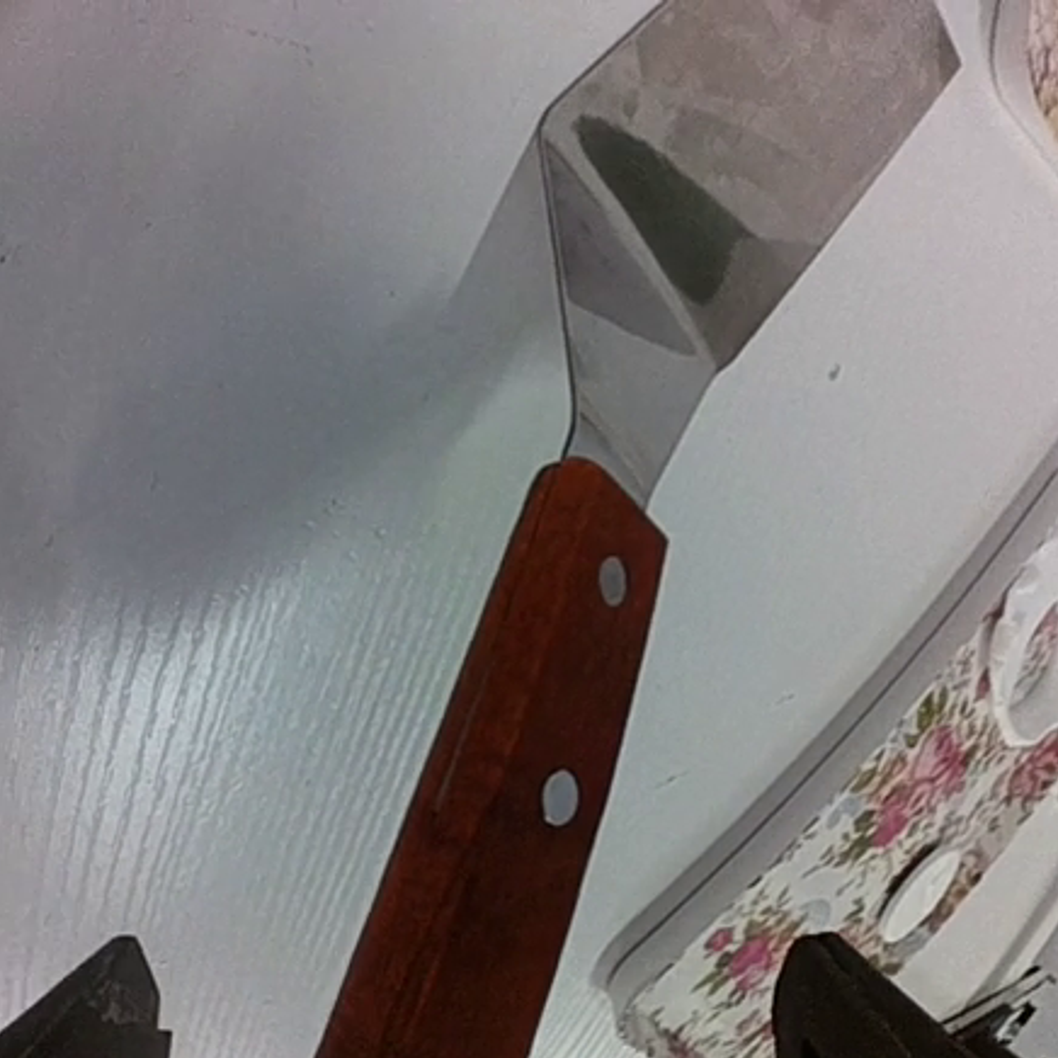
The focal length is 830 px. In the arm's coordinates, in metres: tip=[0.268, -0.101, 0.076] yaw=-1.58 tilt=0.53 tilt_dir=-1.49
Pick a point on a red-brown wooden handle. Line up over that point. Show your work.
Red-brown wooden handle: pixel (421, 1056)
Spot straight below the gripper: (482, 986)
Offset right in the picture ≈ -0.013 m
Offset up in the picture ≈ 0.004 m
Picture right, in the arm's axes = (cos(yaw), sin(yaw)) = (cos(-1.58), sin(-1.58)) = (-0.009, -1.000)
Picture up, in the arm's axes = (-sin(yaw), cos(yaw)) = (1.000, -0.009)
Move = offset right × picture right + offset up × picture up = -0.013 × (-0.009, -1.000) + 0.004 × (1.000, -0.009) = (0.004, 0.013) m
New position = tip + move = (0.268, -0.101) + (0.004, 0.013) = (0.272, -0.088) m
Length of the move = √(0.004² + 0.013²) = 0.014 m
Lined up before moving (within 0.02 m)? 0.014 < 0.02, so yes
